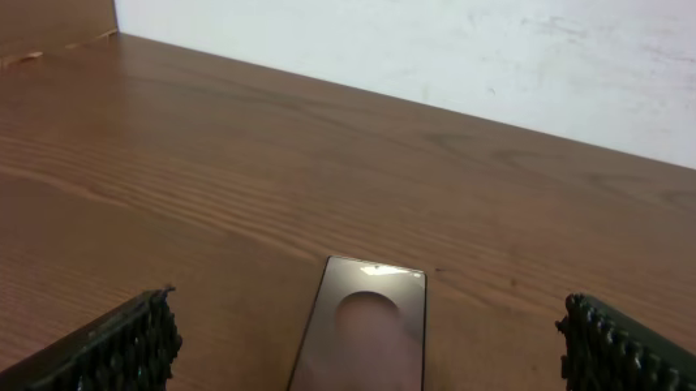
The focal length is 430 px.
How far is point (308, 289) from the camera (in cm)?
30.6
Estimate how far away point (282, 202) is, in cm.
38.4
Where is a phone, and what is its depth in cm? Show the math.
Position in the image: (359, 362)
Edge pixels: (305, 328), (424, 333)
Size in the image = sqrt((424 - 305)^2 + (333 - 328)^2) = 119 px
Actual size: about 7.9 cm
Depth = focal length * actual size / size in the image = 430 * 7.9 / 119 = 28.5 cm
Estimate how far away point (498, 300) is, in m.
0.33
